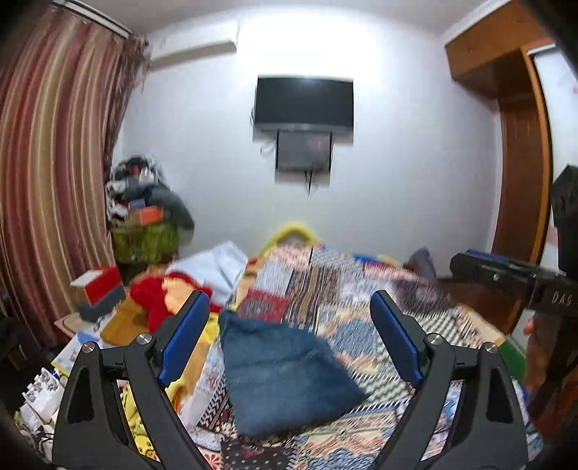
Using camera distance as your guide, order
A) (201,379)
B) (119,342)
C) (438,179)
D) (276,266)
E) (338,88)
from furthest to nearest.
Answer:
(438,179) → (338,88) → (276,266) → (119,342) → (201,379)

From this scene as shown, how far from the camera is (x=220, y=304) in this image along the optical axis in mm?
835

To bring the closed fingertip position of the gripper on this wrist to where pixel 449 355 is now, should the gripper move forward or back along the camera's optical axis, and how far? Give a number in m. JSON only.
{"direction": "back", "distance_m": 0.069}

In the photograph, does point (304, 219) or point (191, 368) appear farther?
point (304, 219)

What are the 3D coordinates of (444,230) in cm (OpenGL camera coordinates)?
(142.8, 2.2, -172.0)

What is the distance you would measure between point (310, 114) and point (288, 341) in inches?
60.31

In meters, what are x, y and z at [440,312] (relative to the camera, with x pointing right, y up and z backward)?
(0.497, -0.265, -0.583)

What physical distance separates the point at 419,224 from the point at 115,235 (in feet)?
8.252

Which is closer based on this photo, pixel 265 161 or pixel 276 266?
pixel 276 266

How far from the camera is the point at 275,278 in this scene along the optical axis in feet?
2.713

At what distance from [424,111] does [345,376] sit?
202.5cm

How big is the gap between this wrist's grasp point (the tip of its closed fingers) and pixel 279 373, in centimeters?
32.9

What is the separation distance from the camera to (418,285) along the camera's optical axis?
762 millimetres

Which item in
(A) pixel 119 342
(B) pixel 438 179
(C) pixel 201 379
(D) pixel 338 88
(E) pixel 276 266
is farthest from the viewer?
(B) pixel 438 179

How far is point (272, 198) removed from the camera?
172.2 centimetres

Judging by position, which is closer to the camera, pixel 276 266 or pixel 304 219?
pixel 276 266

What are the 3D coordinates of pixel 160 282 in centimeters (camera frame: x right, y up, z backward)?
(-43.9, -16.7, -64.4)

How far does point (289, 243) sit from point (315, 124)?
3.104 ft

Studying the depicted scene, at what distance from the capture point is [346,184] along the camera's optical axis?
5.473 ft

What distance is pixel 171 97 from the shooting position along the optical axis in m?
1.506

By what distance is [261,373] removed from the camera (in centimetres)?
36.0

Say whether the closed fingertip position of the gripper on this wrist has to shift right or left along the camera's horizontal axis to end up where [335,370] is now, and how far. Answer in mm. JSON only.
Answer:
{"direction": "right", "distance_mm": 81}

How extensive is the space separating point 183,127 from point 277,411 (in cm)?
197.8

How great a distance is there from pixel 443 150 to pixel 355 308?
5.793ft

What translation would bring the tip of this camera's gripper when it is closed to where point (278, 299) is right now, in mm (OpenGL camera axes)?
(-42, -192, -598)

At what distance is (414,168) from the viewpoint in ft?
5.242

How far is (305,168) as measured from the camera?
158.1 centimetres
